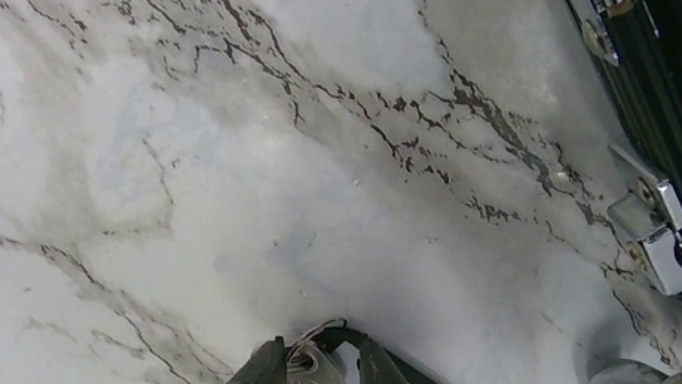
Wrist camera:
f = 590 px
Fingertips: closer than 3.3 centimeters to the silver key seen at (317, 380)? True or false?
true
